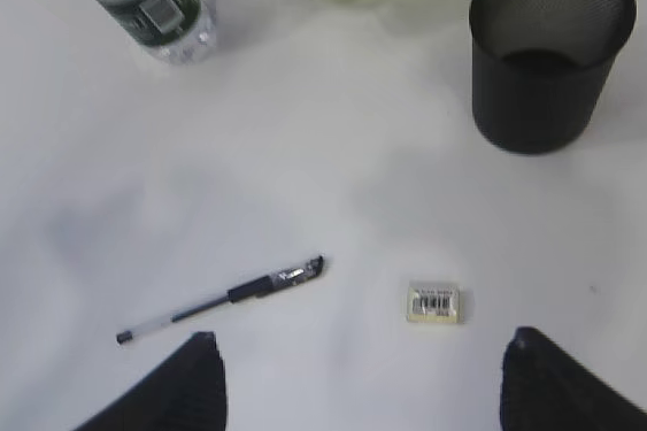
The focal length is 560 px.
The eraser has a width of 0.034 m.
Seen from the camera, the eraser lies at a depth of 0.353 m.
